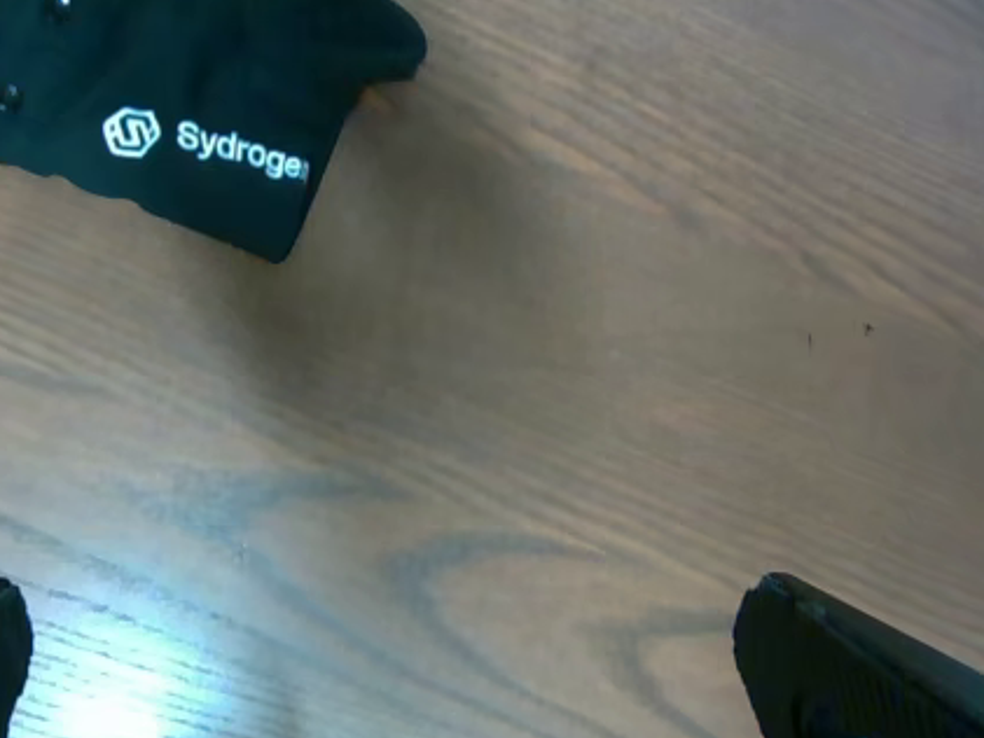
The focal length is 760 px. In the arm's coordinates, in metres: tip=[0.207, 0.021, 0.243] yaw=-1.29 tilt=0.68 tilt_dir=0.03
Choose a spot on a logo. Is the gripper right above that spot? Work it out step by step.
Logo: pixel (134, 134)
Going straight down, the gripper lands at: (271, 534)
Gap right in the image ≈ -0.066 m
Gap up in the image ≈ 0.166 m
Image right, in the arm's axes = (cos(yaw), sin(yaw)) = (cos(-1.29), sin(-1.29)) = (0.277, -0.961)
Image up, in the arm's axes = (-sin(yaw), cos(yaw)) = (0.961, 0.277)
Move = gap right × image right + gap up × image up = -0.066 × (0.277, -0.961) + 0.166 × (0.961, 0.277) = (0.141, 0.109) m
New position = tip + move = (0.207, 0.021) + (0.141, 0.109) = (0.348, 0.130) m
Length of the move = √(0.141² + 0.109²) = 0.178 m
Lined up (within 0.02 m)? 0.178 ≥ 0.02, so no
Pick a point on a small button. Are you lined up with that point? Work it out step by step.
Small button: pixel (3, 94)
Going straight down, the gripper lands at: (271, 534)
Gap right in the image ≈ -0.118 m
Gap up in the image ≈ 0.178 m
Image right, in the arm's axes = (cos(yaw), sin(yaw)) = (cos(-1.29), sin(-1.29)) = (0.277, -0.961)
Image up, in the arm's axes = (-sin(yaw), cos(yaw)) = (0.961, 0.277)
Move = gap right × image right + gap up × image up = -0.118 × (0.277, -0.961) + 0.178 × (0.961, 0.277) = (0.138, 0.163) m
New position = tip + move = (0.207, 0.021) + (0.138, 0.163) = (0.345, 0.184) m
Length of the move = √(0.138² + 0.163²) = 0.214 m
Lined up (within 0.02 m)? 0.214 ≥ 0.02, so no
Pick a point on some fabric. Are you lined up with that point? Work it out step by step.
Fabric: pixel (139, 59)
Going straight down, the gripper lands at: (271, 534)
Gap right in the image ≈ -0.066 m
Gap up in the image ≈ 0.200 m
Image right, in the arm's axes = (cos(yaw), sin(yaw)) = (cos(-1.29), sin(-1.29)) = (0.277, -0.961)
Image up, in the arm's axes = (-sin(yaw), cos(yaw)) = (0.961, 0.277)
Move = gap right × image right + gap up × image up = -0.066 × (0.277, -0.961) + 0.200 × (0.961, 0.277) = (0.174, 0.119) m
New position = tip + move = (0.207, 0.021) + (0.174, 0.119) = (0.381, 0.140) m
Length of the move = √(0.174² + 0.119²) = 0.211 m
Lined up (within 0.02 m)? 0.211 ≥ 0.02, so no
